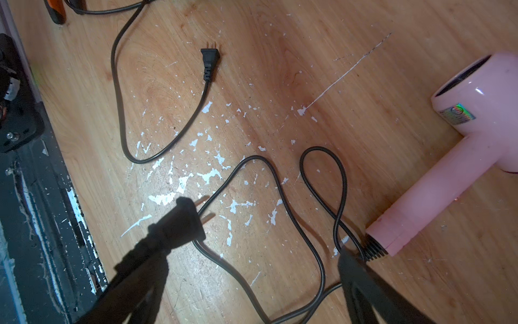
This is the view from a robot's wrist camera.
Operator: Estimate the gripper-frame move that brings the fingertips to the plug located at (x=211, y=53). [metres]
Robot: Go 0.066 metres left, 0.097 metres up and 0.245 metres forward.
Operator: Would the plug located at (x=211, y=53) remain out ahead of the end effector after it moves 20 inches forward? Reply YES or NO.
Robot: NO
